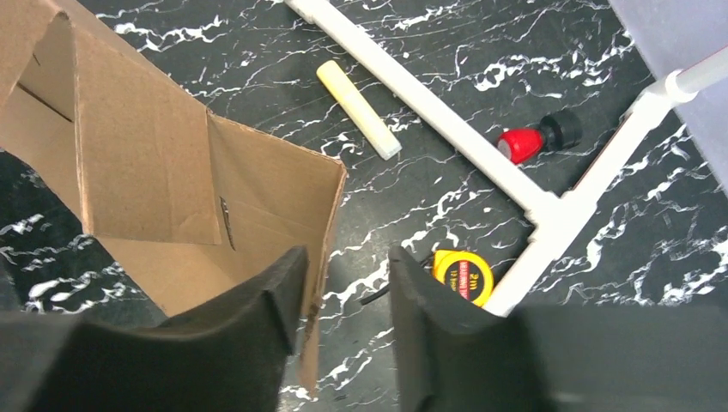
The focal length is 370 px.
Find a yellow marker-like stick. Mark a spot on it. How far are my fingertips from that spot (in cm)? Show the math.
Where the fingertips would meet: at (344, 254), depth ≈ 14.9 cm
Yellow marker-like stick: at (332, 76), depth ≈ 37.9 cm
Forward = object depth − fingertip depth = 37.9 − 14.9 = 23.0 cm
Right of the fingertips ≈ -2.5 cm
Down from the fingertips ≈ -15.3 cm
Total distance = √(forward² + right² + down²) = √(23.0² + (-2.5)² + (-15.3)²) = 27.7 cm
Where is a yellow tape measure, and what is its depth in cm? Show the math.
Pixel: (461, 269)
Edges: (435, 252), (491, 290)
Apparent size = √((491 − 435)² + (290 − 252)²) = 68 px
Real size ≈ 6.5 cm
Depth = focal length × real size / apparent size = 370 × 6.5 / 68 = 35.4 cm
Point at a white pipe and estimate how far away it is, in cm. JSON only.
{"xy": [390, 69], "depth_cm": 37.9}
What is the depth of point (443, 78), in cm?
40.6
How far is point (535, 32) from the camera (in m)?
0.424
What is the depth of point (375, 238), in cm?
37.5
